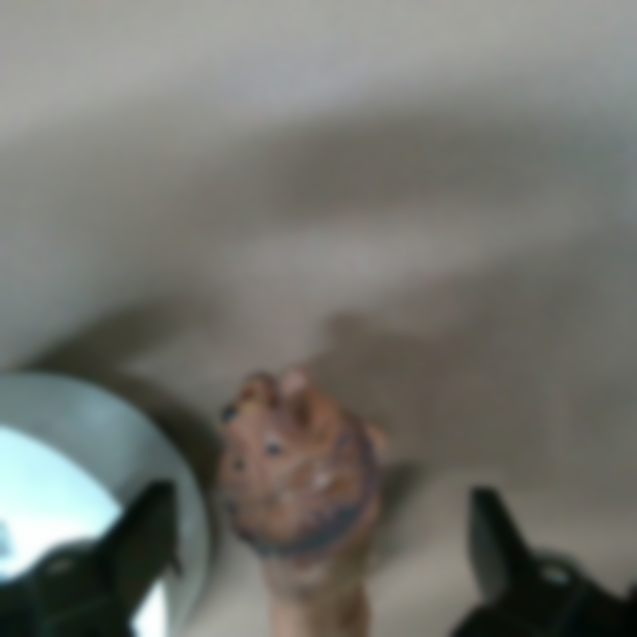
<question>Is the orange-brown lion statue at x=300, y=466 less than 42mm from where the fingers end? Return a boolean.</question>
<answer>false</answer>
